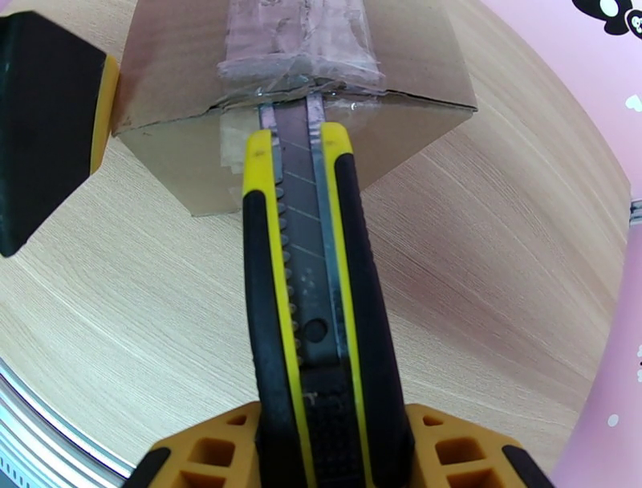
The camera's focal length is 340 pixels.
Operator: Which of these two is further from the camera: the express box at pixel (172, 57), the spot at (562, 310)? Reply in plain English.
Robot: Of the express box at pixel (172, 57) and the spot at (562, 310), the more distant from the viewpoint is the spot at (562, 310).
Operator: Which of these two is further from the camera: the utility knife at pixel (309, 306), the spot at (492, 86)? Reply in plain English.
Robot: Of the utility knife at pixel (309, 306) and the spot at (492, 86), the more distant from the viewpoint is the spot at (492, 86).
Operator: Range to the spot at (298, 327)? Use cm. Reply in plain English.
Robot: From where the picture was taken, the spot at (298, 327) is about 7.5 centimetres away.
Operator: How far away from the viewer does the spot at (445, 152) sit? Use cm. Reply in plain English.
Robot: Looking through the camera, the spot at (445, 152) is about 30.6 centimetres away.
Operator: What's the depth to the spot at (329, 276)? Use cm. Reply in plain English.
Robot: The distance from the camera to the spot at (329, 276) is 7.9 centimetres.
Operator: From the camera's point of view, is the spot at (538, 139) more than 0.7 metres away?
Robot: no
